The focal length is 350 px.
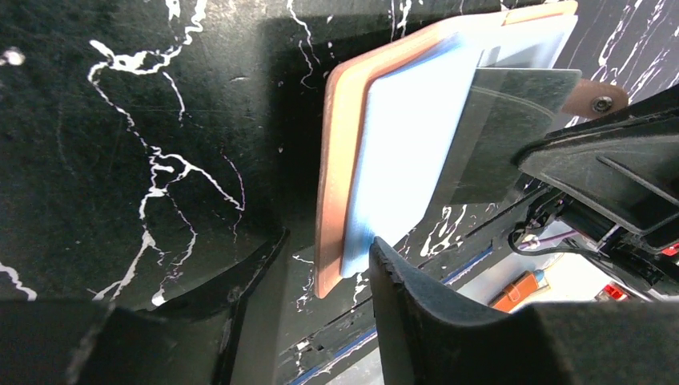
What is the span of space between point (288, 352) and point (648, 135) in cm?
24.1

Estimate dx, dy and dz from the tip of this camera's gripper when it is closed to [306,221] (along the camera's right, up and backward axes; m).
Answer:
(-0.010, 0.006, -0.005)

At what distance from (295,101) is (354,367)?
1.081 ft

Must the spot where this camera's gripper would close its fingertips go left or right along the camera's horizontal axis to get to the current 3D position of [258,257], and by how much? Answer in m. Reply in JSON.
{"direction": "left", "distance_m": 0.021}

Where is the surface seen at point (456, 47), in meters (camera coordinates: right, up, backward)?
(0.043, 0.052, -0.121)

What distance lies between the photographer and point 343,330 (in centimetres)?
27.8

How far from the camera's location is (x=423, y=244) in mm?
259

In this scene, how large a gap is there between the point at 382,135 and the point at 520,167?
0.105 m

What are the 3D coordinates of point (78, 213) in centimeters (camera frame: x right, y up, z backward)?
(-6.9, -0.5, -9.3)

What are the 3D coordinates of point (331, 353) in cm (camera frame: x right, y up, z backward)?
(-0.1, -13.3, -29.3)

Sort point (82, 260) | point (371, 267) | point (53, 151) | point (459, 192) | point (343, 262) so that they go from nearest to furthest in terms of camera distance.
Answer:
point (53, 151)
point (82, 260)
point (371, 267)
point (343, 262)
point (459, 192)

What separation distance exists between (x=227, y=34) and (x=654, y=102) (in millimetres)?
200

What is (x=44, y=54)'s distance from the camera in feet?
0.224

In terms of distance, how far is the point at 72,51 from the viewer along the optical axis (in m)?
0.071

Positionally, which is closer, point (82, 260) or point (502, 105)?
point (82, 260)

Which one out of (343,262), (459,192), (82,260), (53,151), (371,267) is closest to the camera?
(53,151)

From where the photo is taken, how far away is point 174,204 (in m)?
0.108

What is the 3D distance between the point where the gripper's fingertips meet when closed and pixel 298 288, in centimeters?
5.4

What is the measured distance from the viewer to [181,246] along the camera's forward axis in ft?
0.397

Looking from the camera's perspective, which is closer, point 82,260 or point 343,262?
point 82,260

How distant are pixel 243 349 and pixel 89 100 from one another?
6.5 centimetres

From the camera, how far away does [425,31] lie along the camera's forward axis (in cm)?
11.7

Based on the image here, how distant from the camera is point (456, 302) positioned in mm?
75

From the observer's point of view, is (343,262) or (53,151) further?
(343,262)

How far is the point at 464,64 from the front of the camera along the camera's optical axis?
129mm

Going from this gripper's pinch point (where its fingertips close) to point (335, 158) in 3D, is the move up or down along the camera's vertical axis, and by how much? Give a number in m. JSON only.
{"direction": "up", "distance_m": 0.030}

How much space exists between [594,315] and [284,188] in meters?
0.110
